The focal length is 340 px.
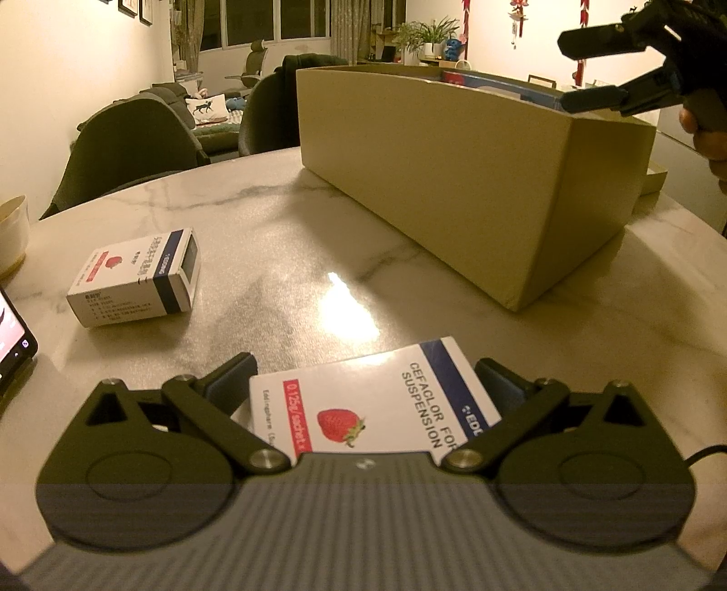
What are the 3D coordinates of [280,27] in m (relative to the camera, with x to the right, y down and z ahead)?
(-1.135, -3.396, 3.500)

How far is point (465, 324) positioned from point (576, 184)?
0.313ft

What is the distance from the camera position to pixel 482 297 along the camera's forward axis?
0.644 feet

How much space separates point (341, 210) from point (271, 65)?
4.50 meters

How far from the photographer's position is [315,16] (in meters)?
3.55

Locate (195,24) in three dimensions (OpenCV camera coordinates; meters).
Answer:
(-2.132, -3.222, 2.920)

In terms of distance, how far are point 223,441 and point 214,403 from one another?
0.126ft

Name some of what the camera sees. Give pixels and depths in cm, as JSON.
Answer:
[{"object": "tall beige cardboard box", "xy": [454, 181], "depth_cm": 18.0}, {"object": "white cefaclor medicine box", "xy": [364, 400], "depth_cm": 10.8}, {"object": "marble table", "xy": [295, 218], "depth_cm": 27.0}]

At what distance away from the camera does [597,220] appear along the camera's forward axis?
7.37 inches

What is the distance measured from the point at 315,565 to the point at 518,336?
0.16 metres

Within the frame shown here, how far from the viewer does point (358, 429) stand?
0.10 m

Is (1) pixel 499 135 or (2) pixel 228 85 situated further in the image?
(2) pixel 228 85

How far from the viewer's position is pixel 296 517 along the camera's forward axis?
0.143 feet

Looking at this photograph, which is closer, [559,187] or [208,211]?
[559,187]

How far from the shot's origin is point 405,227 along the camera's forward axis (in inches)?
9.38

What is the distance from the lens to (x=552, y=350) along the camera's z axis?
0.16 m

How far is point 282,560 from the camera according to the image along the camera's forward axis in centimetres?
3.5

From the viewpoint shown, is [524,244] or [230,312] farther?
[230,312]
